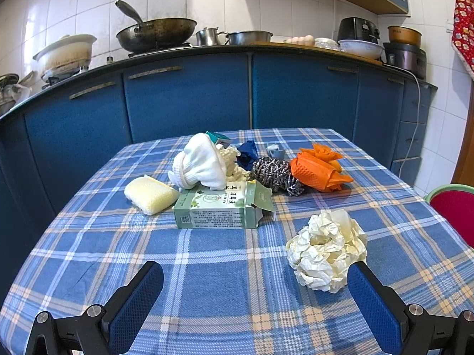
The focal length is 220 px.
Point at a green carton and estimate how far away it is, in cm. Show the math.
Pixel: (235, 207)
Edge pixels: (173, 210), (272, 202)
Apparent size = √((272 − 173)² + (210 − 202)²) = 99 px
Physical size ≈ 10.4 cm
Depth = focal length × physical size / apparent size = 220 × 10.4 / 99 = 23.1 cm
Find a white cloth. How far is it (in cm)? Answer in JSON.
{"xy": [200, 162], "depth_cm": 22.4}
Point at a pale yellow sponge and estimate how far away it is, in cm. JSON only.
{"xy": [152, 196], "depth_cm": 24.4}
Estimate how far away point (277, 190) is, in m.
0.28
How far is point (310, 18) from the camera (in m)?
0.97
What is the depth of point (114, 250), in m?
0.20
